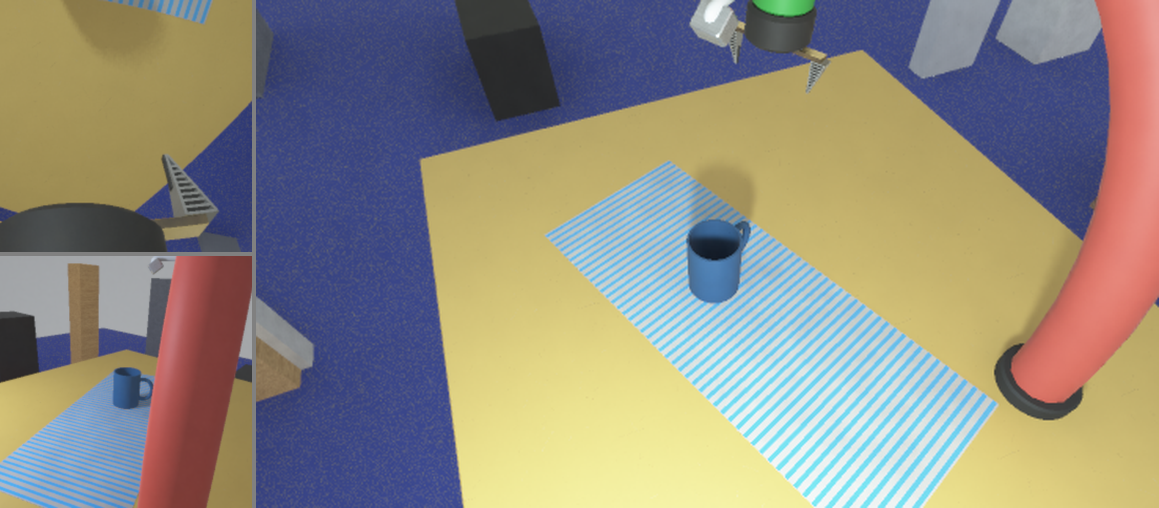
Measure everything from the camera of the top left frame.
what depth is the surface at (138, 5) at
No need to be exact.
31 cm.
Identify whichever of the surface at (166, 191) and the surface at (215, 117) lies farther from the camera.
The surface at (166, 191).
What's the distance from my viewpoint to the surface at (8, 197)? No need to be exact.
50 cm.
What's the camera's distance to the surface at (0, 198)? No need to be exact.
50 cm.
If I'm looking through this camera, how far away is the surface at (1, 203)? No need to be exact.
51 cm.
